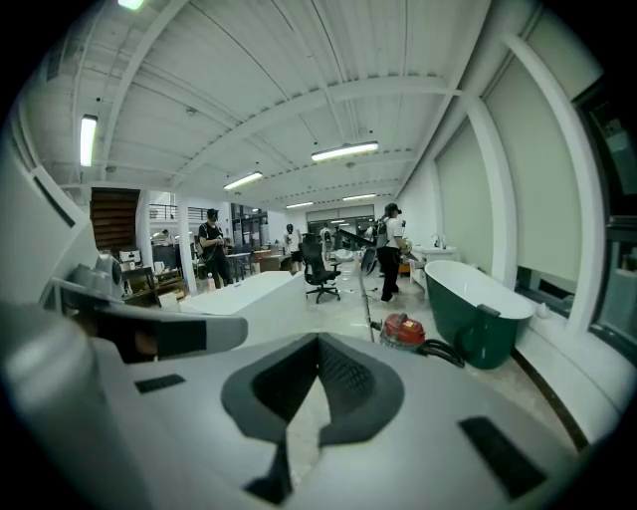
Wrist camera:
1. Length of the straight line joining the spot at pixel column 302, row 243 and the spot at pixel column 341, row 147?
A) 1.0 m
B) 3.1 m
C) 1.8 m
C
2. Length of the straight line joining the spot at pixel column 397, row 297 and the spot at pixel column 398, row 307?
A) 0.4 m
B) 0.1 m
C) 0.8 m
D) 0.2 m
A
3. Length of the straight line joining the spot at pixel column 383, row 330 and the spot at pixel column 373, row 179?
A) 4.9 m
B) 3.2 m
A
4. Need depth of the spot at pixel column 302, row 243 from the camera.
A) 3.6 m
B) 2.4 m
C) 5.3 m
B
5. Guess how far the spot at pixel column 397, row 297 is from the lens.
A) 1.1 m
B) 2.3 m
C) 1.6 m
B
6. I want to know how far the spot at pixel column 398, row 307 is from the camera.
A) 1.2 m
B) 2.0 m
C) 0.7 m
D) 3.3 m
B
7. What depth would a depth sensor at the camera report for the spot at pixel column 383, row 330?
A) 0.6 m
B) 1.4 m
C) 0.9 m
C
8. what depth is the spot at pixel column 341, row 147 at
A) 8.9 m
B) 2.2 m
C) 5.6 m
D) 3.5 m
B
